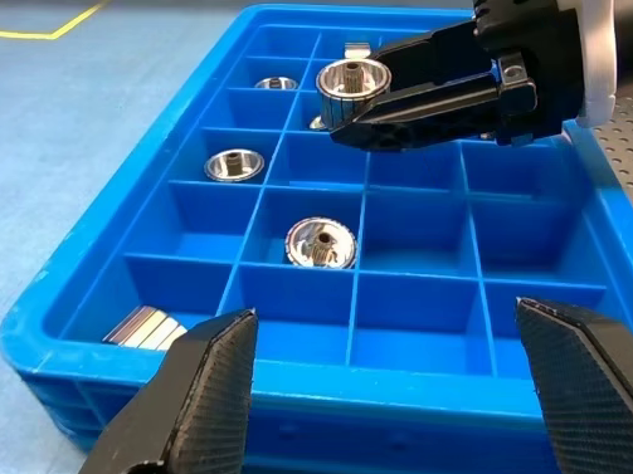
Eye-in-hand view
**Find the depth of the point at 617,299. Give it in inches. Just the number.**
6.9

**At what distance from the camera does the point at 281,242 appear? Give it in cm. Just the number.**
25.3

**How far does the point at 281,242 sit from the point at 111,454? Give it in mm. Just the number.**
192

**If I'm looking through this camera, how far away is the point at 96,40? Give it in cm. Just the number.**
49.4

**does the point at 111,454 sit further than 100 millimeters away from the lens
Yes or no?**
No

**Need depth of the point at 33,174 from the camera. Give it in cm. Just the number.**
32.4

